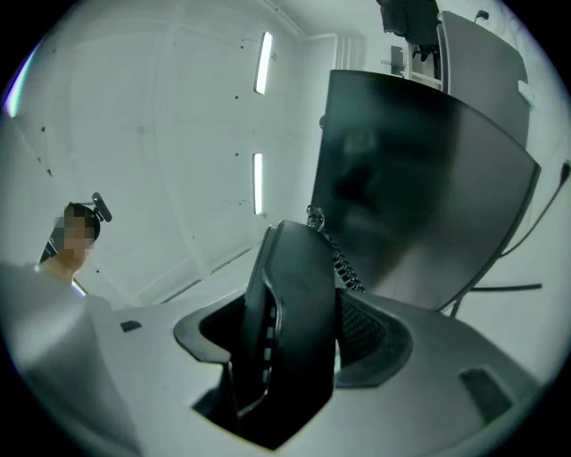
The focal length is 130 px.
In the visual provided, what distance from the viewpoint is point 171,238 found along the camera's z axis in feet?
6.091

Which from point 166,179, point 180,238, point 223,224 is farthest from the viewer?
point 223,224

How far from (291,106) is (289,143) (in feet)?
2.807

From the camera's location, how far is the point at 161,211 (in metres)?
1.595

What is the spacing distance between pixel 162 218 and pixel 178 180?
0.626 metres

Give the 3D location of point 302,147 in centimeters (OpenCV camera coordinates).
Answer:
(34.7, -184.4, 286.7)

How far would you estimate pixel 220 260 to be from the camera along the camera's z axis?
3010mm

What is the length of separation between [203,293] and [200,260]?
717 millimetres

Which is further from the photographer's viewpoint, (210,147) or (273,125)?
(273,125)

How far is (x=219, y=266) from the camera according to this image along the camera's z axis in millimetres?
3010

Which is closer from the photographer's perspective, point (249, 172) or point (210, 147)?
point (210, 147)

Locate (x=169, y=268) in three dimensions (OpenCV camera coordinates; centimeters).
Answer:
(-214.8, 75.4, 193.4)

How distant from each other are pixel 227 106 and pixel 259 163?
3.821 feet

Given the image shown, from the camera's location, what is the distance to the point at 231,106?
68.84 inches

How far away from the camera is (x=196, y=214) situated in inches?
83.70

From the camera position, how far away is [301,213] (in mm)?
3847

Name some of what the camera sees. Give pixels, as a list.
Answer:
- coiled cord (343, 262)
- handset (299, 285)

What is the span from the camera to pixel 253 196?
2415mm
